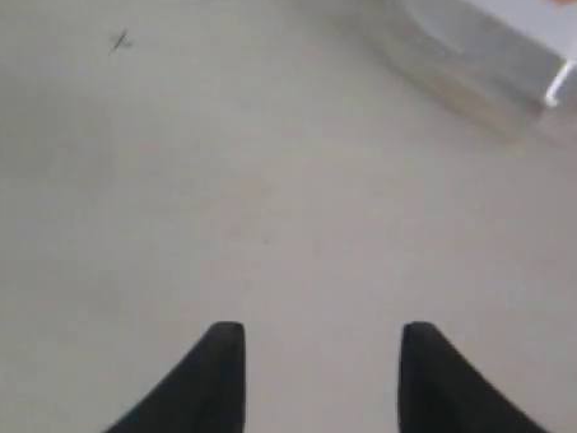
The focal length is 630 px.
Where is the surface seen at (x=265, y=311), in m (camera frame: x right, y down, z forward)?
(-0.008, 0.034, 0.225)

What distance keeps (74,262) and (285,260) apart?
0.086 metres

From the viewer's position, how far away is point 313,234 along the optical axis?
220 mm

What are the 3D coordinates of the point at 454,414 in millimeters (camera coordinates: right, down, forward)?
(22, 26, 84)

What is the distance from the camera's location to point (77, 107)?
9.83 inches

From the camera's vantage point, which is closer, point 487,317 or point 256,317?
point 487,317

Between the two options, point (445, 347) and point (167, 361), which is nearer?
point (445, 347)

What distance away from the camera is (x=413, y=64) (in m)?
0.210

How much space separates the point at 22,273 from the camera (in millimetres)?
256

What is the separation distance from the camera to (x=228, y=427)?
10.4 centimetres

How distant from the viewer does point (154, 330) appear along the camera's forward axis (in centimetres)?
23.8

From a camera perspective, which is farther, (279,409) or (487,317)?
(279,409)

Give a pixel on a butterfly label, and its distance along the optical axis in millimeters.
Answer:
(539, 3), 138 millimeters

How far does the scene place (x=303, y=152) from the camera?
0.221 m

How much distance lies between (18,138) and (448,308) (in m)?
0.180

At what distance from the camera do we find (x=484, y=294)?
202mm

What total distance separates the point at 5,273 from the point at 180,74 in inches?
4.19

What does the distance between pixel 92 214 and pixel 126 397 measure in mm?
70
